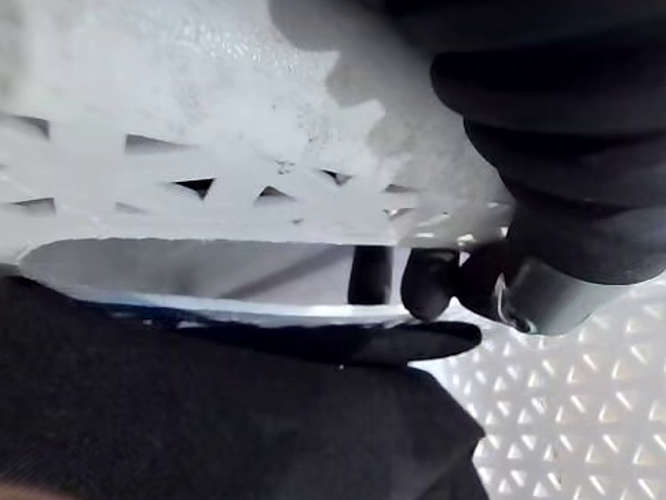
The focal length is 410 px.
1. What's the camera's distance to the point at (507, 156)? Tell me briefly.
Roughly 2.5 inches from the viewpoint.
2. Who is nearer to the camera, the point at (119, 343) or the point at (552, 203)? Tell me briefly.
The point at (552, 203) is nearer.
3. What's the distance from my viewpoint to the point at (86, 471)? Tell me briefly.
The point at (86, 471) sits about 3.2 inches away.
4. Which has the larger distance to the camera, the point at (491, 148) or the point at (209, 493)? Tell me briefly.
I'd go with the point at (209, 493).
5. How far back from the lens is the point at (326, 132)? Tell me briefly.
Estimated at 2.6 inches.
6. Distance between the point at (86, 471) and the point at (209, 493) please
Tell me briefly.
Around 1.0 inches, point to point.
